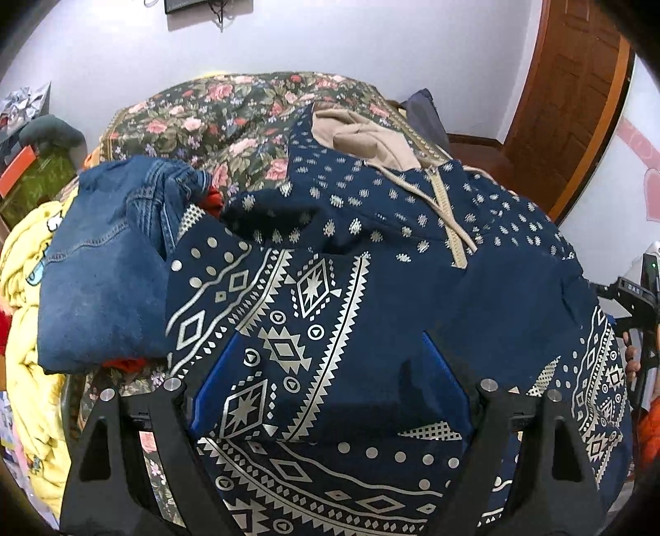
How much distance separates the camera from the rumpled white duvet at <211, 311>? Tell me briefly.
I can't tell, because I don't see any rumpled white duvet.

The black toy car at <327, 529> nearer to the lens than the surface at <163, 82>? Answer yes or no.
I don't see a black toy car.

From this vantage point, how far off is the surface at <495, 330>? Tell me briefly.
The surface at <495, 330> is at a depth of 17.6 cm.

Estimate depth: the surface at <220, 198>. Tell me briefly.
The camera sees the surface at <220, 198> at a depth of 33.2 cm.

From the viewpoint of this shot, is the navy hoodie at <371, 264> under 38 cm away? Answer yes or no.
Yes.

